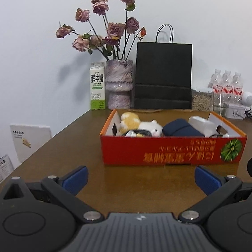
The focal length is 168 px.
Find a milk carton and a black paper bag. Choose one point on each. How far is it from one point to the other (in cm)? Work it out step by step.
Milk carton: pixel (97, 89), depth ~ 79.1 cm
Black paper bag: pixel (163, 76), depth ~ 73.2 cm
Difference in the image plane ~ 31.7 cm
Depth difference = 79.1 - 73.2 = 5.9 cm
Distance = sqrt(difference in the image plane**2 + depth difference**2) = sqrt(31.7**2 + 5.9**2) = 32.2 cm
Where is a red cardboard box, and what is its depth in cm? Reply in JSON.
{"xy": [172, 151], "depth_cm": 33.9}
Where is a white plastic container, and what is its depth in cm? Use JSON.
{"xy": [203, 124], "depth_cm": 43.7}
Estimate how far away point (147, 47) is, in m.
0.704
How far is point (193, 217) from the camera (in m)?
0.058
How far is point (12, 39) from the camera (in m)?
0.809
